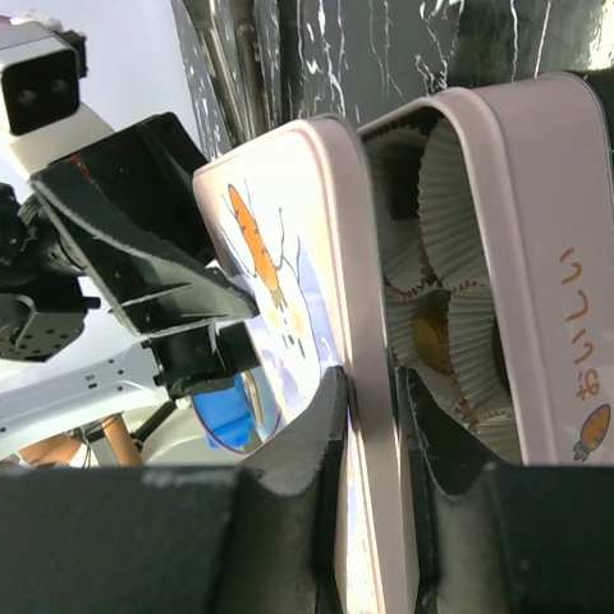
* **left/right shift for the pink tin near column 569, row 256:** Right: 6 centimetres
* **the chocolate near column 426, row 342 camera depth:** 25 centimetres
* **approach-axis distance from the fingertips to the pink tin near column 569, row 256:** 3 centimetres
